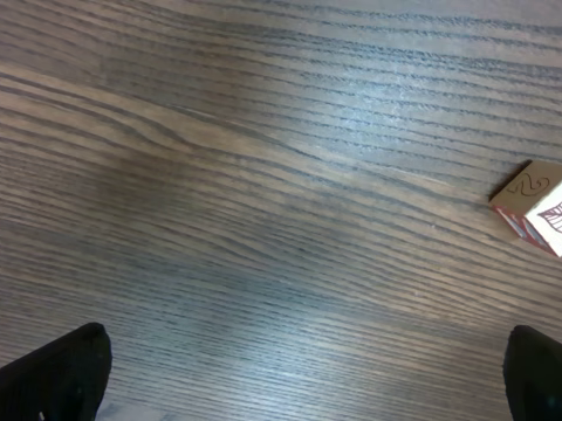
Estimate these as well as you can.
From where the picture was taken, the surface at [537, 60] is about 17.2 centimetres away.
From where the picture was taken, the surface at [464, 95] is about 17.6 centimetres away.
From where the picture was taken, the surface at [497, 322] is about 20.5 centimetres away.
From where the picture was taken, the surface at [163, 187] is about 18.4 centimetres away.
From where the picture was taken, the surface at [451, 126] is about 17.9 centimetres away.
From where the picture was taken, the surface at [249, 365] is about 20.8 centimetres away.
